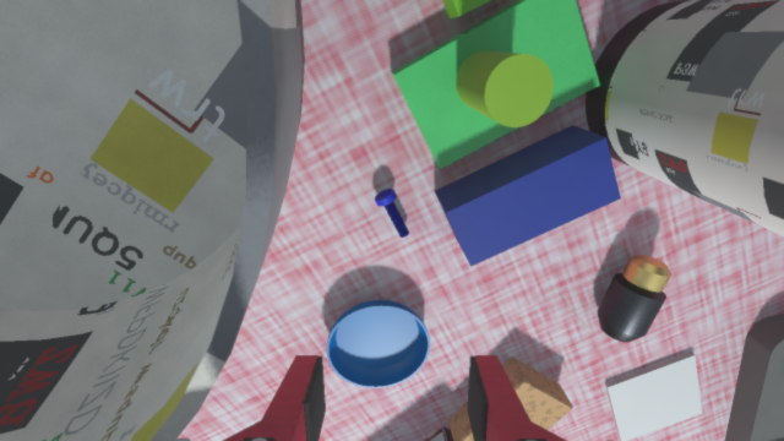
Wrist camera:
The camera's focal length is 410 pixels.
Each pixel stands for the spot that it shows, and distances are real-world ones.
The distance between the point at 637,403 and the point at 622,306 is 4 inches.
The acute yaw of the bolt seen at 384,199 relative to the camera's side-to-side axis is 65 degrees.
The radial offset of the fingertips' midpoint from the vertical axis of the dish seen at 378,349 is 2 inches.
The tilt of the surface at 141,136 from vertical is 90 degrees.
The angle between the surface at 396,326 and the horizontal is 0 degrees.
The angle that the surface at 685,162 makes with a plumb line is 0 degrees.
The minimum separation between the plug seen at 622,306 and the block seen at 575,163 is 2 inches.
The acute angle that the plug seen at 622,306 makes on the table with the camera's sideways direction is 77 degrees.
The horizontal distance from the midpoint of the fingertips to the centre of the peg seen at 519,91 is 3 inches.
